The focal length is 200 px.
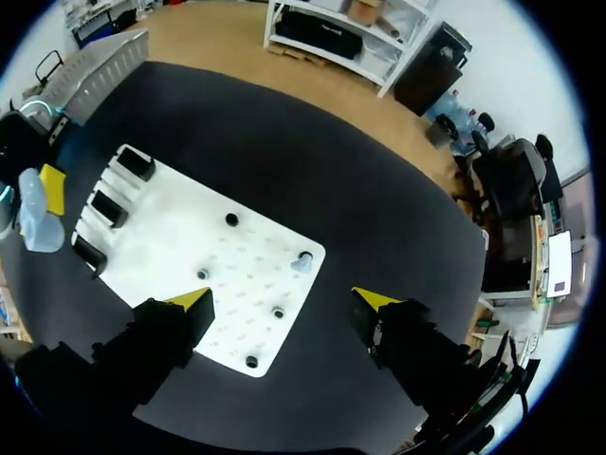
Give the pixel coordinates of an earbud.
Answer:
[303, 261]

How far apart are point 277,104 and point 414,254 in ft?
0.923

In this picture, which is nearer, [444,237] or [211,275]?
[211,275]

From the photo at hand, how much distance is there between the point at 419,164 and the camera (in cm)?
129.8

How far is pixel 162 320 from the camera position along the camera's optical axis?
5.5cm

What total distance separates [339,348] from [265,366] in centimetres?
8.4

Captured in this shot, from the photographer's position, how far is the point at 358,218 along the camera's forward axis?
0.760ft

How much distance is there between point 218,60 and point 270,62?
450mm

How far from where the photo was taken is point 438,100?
51.20 inches

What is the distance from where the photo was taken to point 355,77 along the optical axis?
139.8cm

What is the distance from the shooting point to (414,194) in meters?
0.266

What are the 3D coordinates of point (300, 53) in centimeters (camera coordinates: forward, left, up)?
(127.5, -0.7, 152.3)

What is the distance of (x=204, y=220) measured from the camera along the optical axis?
0.605ft

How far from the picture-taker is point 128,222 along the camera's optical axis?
16.0 centimetres

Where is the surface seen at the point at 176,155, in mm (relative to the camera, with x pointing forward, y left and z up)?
(194, 149, 86)

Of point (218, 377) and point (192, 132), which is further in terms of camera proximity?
point (192, 132)

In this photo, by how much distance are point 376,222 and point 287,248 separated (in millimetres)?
116
